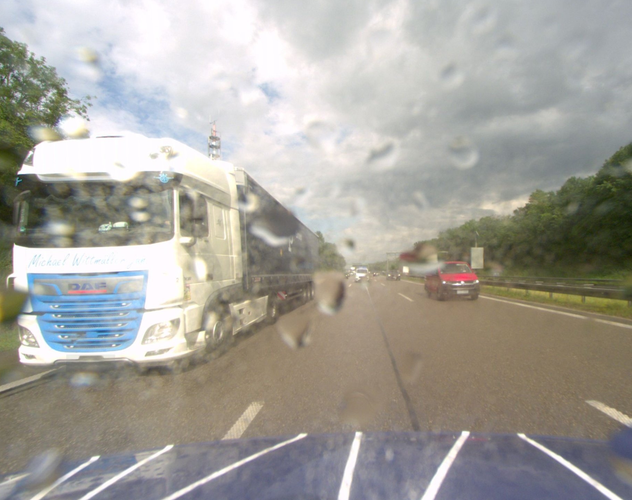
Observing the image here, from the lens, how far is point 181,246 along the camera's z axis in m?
5.26

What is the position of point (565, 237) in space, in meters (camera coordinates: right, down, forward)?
(43.88, -2.24, 50.22)

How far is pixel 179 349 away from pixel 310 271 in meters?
12.0

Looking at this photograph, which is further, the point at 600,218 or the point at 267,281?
the point at 600,218

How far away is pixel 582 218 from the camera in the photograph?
4839 centimetres

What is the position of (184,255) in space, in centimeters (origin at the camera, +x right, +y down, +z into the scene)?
(-195, 11, 515)

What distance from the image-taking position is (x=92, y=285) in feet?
16.8

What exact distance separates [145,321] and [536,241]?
231 feet

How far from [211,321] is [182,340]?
0.80 m

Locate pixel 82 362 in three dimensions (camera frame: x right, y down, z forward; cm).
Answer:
(-334, 166, 500)

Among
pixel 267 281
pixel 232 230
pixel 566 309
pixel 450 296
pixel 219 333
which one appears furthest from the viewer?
pixel 450 296

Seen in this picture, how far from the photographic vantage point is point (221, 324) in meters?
6.28

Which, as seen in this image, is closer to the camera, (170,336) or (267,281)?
(170,336)

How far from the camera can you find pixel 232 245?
7.11 meters

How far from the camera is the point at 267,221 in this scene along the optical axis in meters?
9.52

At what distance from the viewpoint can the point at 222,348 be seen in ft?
20.6

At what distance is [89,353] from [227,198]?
3.52 meters

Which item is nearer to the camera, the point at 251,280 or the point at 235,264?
the point at 235,264

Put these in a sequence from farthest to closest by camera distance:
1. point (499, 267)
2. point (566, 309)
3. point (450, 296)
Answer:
1. point (499, 267)
2. point (450, 296)
3. point (566, 309)

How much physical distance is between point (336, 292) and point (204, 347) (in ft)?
64.2

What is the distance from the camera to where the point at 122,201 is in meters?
5.32

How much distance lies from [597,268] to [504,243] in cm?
3313

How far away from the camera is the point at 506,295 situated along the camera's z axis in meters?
15.5
